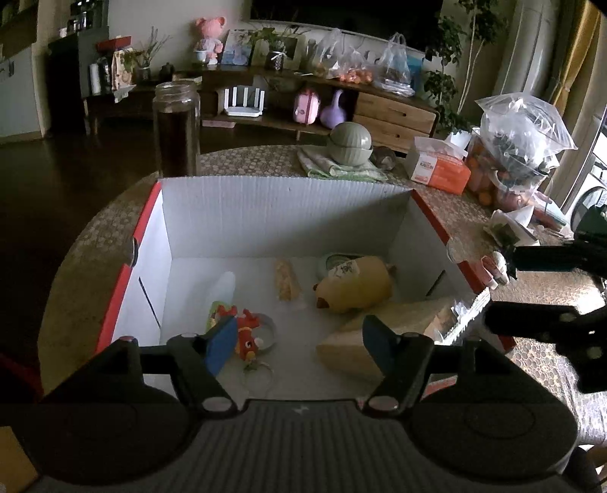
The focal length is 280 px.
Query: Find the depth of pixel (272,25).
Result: 1.41 m.
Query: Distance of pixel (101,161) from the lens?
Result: 1.43 m.
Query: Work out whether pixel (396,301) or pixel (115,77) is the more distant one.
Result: Pixel (115,77).
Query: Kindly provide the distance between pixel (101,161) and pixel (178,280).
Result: 1.73 m.
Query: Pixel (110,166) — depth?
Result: 1.40 m.
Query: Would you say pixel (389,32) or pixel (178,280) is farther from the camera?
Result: Pixel (389,32).
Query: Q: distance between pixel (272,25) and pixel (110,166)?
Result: 1.37 m.
